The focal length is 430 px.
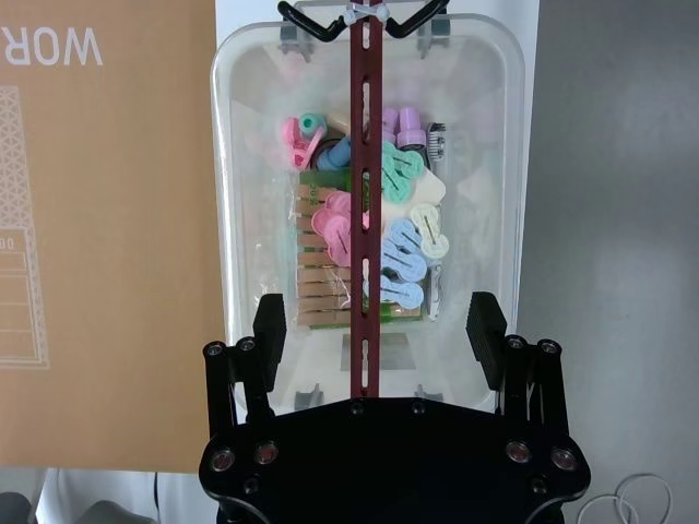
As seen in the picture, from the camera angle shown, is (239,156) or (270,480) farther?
(239,156)

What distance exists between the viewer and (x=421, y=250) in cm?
39.0

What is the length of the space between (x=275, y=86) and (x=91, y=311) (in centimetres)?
34.9

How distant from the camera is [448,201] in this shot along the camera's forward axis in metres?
0.411

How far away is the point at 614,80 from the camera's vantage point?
3.185 feet

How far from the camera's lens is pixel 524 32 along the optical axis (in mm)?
395

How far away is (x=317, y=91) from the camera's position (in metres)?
0.395

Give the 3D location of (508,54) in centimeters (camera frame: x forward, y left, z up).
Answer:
(25.5, -9.7, 12.5)

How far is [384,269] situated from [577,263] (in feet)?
2.756

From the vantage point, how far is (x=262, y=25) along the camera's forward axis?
0.876 ft

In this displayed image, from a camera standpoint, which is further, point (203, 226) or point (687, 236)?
point (687, 236)

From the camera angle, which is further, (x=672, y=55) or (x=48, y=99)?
(x=672, y=55)

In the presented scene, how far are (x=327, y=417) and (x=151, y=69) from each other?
18.17 inches

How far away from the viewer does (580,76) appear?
974mm

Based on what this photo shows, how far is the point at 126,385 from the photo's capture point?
0.512 meters

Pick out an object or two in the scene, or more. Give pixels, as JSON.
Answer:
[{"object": "basket", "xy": [246, 164]}]

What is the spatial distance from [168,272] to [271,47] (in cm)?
30.0

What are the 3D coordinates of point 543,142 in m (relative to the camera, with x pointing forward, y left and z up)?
(1.009, -0.465, 0.285)
